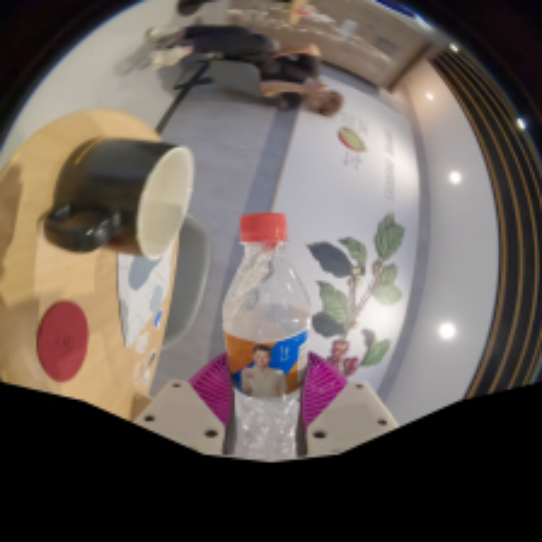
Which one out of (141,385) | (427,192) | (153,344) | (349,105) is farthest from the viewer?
(427,192)

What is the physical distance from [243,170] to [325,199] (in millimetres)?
568

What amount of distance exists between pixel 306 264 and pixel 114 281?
112.0 cm

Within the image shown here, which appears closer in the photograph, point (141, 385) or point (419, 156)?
point (141, 385)

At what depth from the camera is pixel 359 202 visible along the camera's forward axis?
4.344ft

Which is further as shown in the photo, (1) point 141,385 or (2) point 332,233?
(2) point 332,233

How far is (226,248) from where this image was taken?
4.107 feet

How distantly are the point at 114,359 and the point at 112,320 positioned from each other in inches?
2.83

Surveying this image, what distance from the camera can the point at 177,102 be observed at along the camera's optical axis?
1.204 m

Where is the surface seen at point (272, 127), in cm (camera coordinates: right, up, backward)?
(0.8, 104.9, -129.6)

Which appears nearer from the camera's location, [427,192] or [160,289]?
[160,289]

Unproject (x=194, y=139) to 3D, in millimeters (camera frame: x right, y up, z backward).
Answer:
(-545, 935, -1227)

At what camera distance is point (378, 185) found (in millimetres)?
1353

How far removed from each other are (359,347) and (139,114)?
7.070ft

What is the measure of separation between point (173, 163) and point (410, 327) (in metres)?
1.828

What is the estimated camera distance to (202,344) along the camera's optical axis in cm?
122.4

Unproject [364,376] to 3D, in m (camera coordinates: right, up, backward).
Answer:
(0.699, -0.797, -1.334)

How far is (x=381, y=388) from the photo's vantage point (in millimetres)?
1366

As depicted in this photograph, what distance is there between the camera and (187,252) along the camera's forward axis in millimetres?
1016

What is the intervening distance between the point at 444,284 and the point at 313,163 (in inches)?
54.28

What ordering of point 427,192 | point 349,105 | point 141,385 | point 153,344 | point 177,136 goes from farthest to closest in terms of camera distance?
point 427,192, point 349,105, point 177,136, point 153,344, point 141,385

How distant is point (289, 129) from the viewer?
1310 mm

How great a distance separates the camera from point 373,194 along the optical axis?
1.343 meters
